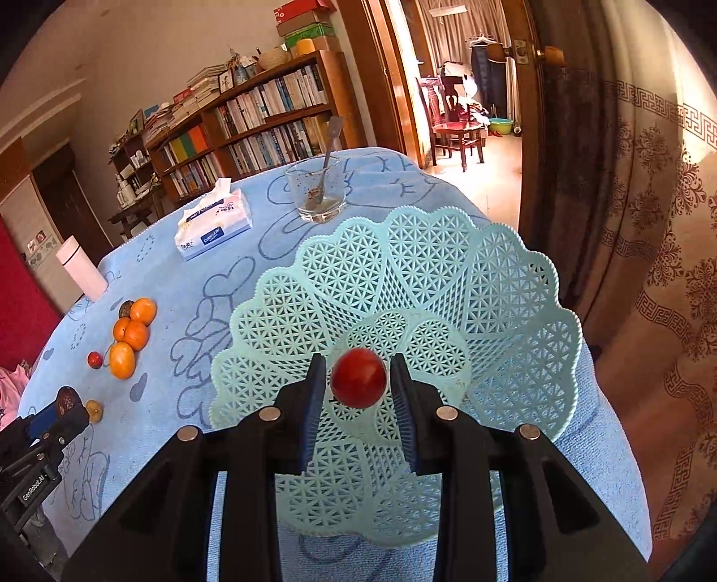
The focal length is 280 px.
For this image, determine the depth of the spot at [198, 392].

Around 205 mm.

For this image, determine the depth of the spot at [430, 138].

Around 2342 mm.

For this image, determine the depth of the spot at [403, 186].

Around 347 mm.

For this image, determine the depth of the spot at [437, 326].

Around 189 mm.

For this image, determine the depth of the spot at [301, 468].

Around 63 mm.

